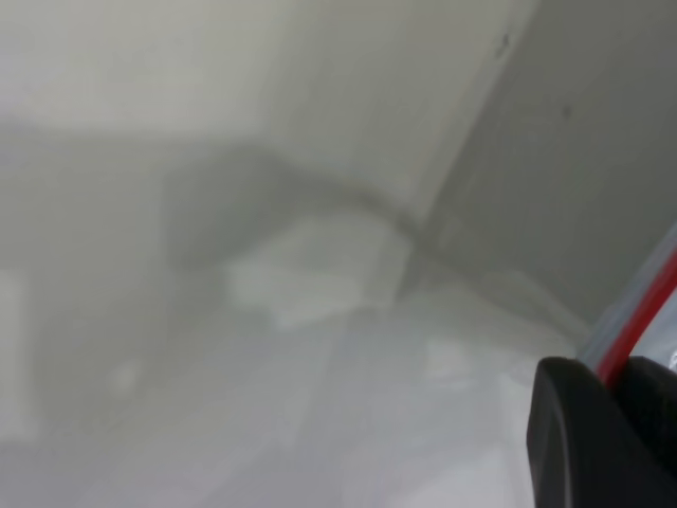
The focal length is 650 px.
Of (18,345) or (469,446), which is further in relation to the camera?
(469,446)

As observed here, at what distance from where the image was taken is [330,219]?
0.600 ft

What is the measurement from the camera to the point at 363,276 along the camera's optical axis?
0.617ft

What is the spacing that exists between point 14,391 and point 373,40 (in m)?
0.128

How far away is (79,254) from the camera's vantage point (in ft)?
0.536

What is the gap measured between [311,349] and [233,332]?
0.023 metres

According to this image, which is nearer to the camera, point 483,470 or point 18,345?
point 18,345

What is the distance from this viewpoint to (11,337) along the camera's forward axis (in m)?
0.157

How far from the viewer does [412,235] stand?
0.191 metres

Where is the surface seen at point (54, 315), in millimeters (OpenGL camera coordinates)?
(-72, -14, -163)

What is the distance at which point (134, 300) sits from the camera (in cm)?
16.9

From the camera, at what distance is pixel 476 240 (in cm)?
19.6

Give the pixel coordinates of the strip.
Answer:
[647, 312]

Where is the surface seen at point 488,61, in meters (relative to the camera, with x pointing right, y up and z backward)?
(0.042, 0.059, -0.191)

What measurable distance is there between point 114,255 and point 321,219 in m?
0.055

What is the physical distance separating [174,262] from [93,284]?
20 millimetres

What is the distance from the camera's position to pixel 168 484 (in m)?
0.177
